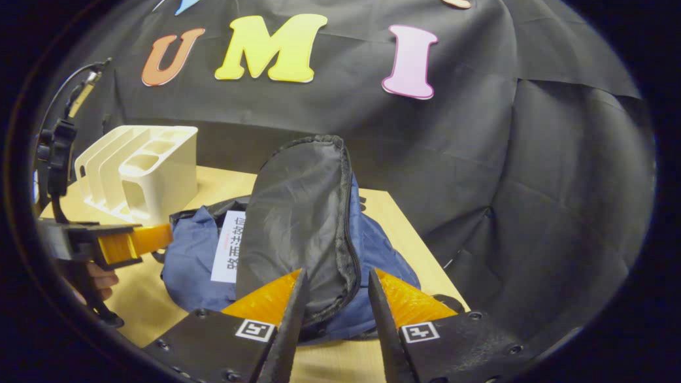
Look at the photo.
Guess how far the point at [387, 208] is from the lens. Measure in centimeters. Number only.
67.3
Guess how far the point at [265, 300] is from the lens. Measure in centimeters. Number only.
9.1
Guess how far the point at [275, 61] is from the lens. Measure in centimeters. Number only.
55.6
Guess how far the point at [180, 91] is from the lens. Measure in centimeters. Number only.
55.1
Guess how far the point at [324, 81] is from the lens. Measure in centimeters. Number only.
58.6
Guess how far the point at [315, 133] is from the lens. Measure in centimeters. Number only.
65.3
